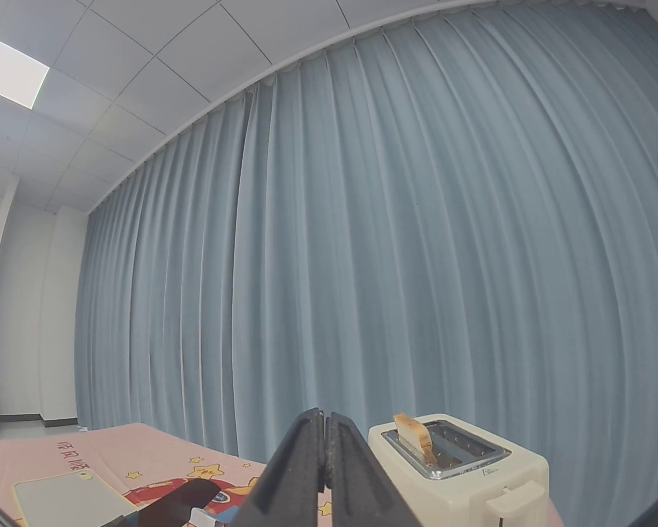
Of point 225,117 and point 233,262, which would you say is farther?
point 225,117

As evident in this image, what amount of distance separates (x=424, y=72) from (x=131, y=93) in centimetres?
215.4

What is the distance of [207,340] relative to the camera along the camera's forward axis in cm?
128.6

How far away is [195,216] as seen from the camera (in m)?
1.619

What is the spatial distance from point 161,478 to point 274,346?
0.744 m

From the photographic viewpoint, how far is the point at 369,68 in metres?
1.316

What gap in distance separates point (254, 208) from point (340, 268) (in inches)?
24.87

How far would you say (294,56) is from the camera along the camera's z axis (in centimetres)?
159.7

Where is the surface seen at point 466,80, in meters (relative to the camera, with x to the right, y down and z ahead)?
(0.657, -0.888, 1.020)

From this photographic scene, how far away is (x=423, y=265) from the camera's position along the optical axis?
3.126ft

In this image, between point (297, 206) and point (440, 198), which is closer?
point (440, 198)

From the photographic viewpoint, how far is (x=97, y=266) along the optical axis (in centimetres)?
233.1

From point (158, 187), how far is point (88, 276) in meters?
1.690

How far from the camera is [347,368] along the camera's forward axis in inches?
37.71

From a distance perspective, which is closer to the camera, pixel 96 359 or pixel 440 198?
pixel 440 198

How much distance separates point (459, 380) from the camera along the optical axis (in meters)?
0.784

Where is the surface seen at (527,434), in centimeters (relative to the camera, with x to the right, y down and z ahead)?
(68.4, 56.9, 63.9)

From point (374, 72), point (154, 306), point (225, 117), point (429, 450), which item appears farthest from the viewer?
point (225, 117)

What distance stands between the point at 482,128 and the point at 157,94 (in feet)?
7.505

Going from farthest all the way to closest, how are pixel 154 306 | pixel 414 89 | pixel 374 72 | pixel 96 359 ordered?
pixel 96 359, pixel 154 306, pixel 374 72, pixel 414 89

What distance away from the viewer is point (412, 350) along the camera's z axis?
0.869 meters

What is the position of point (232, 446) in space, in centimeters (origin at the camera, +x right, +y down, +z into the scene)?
(-48.2, 90.5, 106.8)

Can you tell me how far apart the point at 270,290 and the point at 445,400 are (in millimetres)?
862
